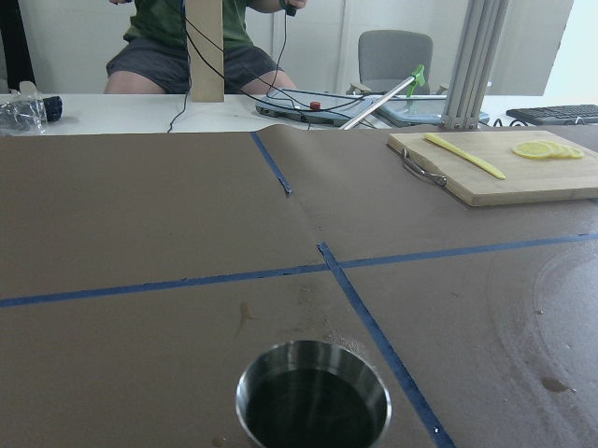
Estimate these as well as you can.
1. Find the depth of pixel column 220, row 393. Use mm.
Close to 272mm.
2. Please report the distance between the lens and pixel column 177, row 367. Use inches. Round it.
Around 11in.
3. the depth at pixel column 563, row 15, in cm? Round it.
Estimated at 224cm.
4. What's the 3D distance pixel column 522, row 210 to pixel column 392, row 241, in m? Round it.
Somewhere around 0.20m.
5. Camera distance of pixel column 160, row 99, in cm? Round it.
Looks like 126cm.
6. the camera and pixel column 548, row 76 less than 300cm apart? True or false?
True.
